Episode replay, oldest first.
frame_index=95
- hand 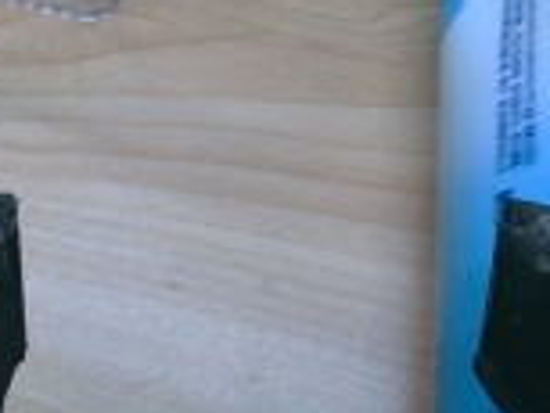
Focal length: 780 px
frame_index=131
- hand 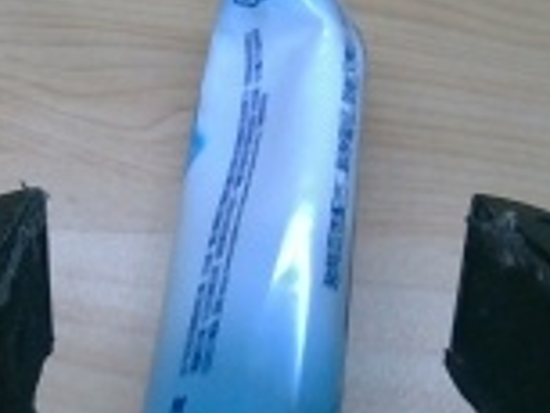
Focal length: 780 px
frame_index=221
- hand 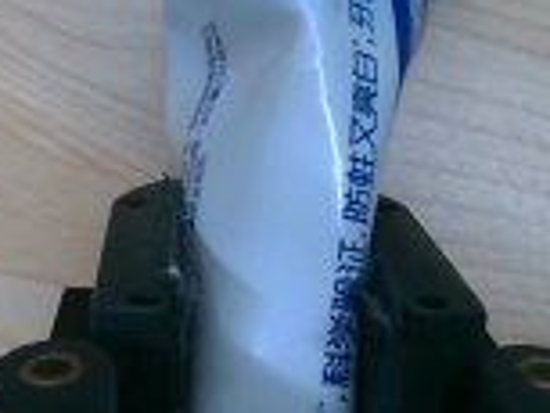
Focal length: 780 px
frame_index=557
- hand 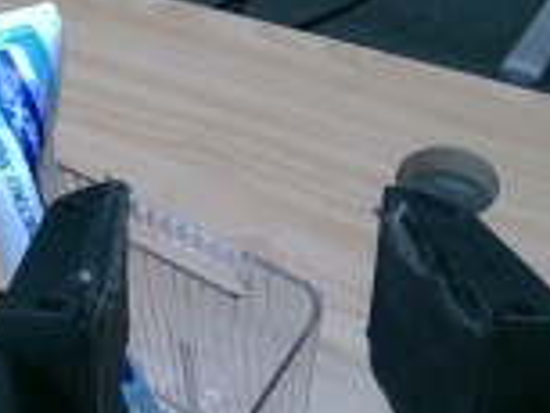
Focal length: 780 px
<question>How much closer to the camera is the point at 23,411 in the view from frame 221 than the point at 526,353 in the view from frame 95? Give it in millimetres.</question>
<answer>27</answer>
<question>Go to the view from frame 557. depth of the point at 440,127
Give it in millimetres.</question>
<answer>426</answer>
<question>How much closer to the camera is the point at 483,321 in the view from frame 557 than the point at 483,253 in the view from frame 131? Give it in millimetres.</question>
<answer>21</answer>
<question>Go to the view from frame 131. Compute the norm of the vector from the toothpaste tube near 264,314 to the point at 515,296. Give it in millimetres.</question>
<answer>57</answer>
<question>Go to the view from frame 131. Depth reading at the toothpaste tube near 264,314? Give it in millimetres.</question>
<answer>140</answer>
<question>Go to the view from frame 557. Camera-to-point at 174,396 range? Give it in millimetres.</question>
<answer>306</answer>
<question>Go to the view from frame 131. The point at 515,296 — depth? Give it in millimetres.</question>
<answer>91</answer>
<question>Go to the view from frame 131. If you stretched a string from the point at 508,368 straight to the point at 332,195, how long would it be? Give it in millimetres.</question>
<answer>64</answer>
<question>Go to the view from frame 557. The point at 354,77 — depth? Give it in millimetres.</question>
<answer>456</answer>
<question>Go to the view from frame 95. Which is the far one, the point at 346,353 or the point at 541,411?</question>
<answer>point at 346,353</answer>
